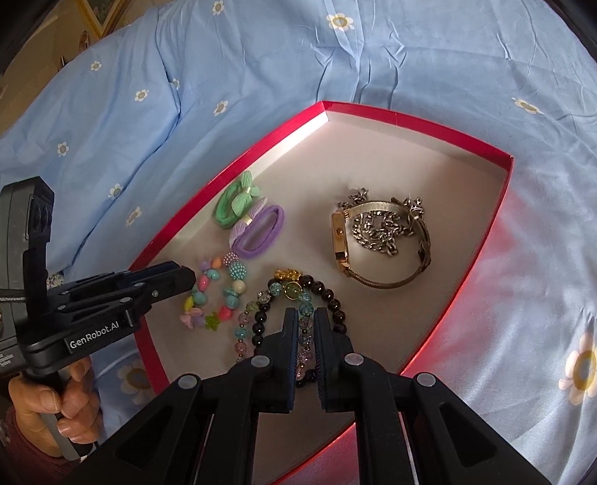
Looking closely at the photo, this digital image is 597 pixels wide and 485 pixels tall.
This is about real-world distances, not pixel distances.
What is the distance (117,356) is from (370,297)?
0.717ft

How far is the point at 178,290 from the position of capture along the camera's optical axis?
6.12 inches

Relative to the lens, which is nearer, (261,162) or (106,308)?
(106,308)

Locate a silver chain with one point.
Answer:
(383,224)

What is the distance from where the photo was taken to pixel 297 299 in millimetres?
139

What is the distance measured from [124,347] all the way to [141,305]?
10.5 cm

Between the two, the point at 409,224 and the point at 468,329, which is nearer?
the point at 468,329

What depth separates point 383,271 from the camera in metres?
0.133

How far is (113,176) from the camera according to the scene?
1.537ft

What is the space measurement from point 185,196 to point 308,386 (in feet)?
0.908

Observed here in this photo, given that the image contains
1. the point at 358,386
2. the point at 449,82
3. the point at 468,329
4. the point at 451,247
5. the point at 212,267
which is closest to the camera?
the point at 358,386

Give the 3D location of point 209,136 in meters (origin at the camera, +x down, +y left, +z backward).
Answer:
(-0.202, 0.167, -0.394)

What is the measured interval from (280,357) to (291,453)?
66 millimetres

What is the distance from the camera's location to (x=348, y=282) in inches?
5.35

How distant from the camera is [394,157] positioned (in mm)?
184

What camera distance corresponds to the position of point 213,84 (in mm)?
475

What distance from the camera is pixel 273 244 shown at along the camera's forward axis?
6.79 inches

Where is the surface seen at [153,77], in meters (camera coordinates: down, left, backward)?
(-0.527, 0.458, -0.502)
